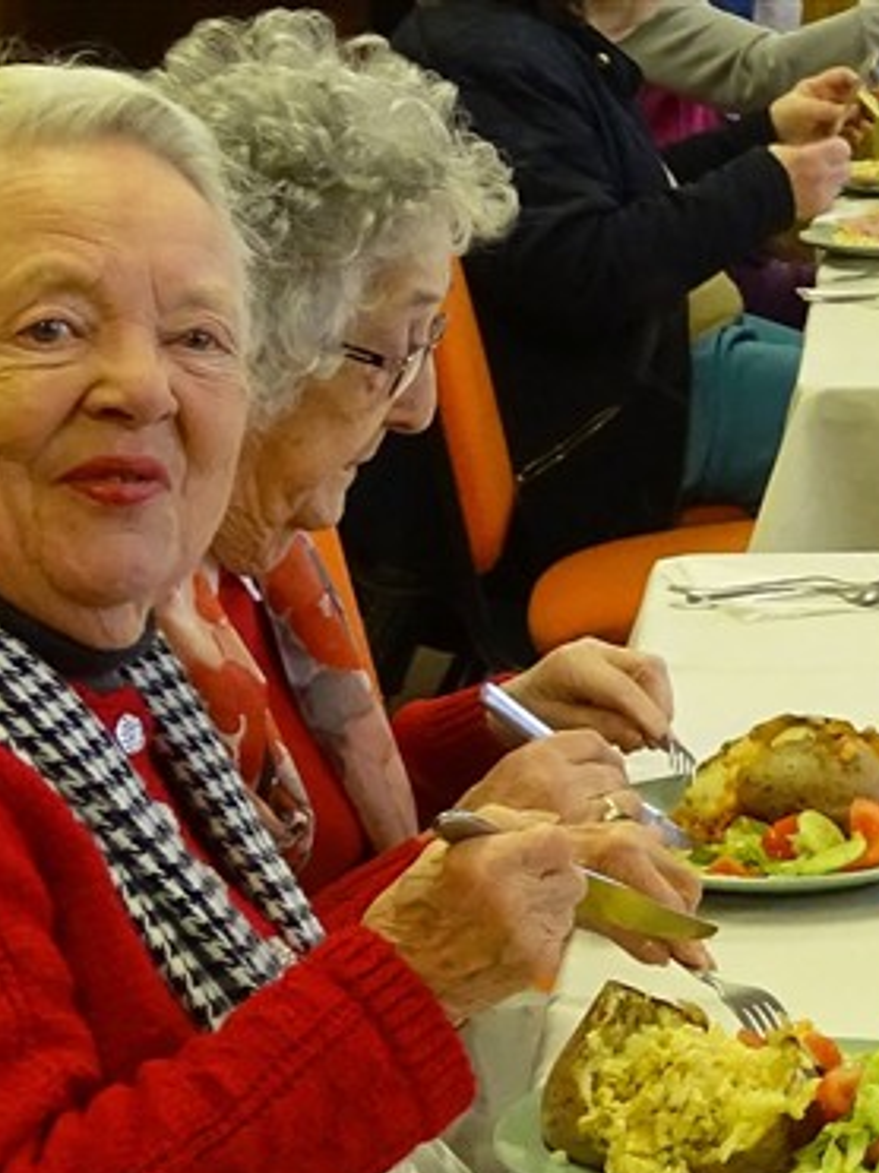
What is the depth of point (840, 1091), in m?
1.40
